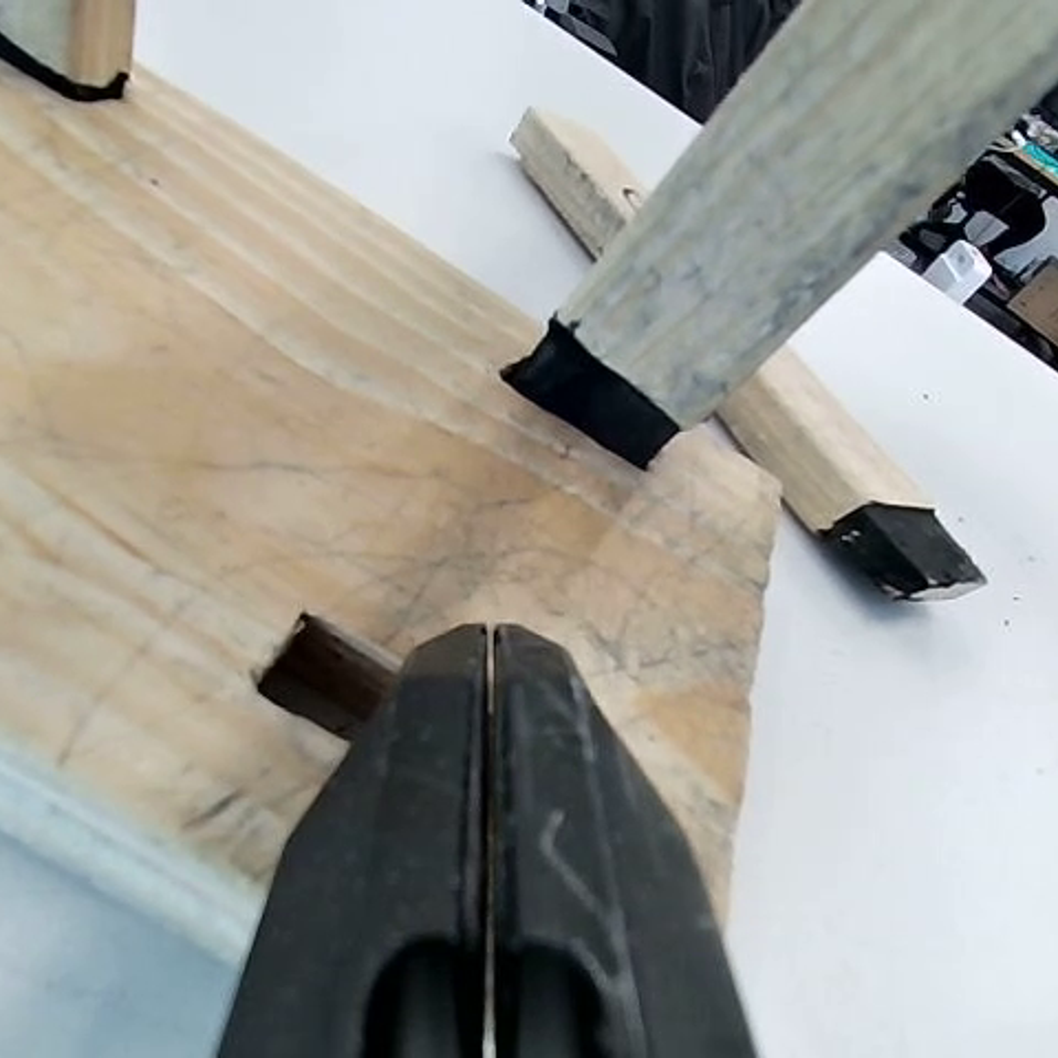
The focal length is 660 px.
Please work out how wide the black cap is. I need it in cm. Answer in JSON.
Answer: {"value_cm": 1.5}
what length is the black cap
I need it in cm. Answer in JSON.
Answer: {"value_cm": 3.6}
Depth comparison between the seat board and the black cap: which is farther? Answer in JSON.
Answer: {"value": "black cap"}
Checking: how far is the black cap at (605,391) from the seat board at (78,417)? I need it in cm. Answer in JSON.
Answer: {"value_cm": 10.0}
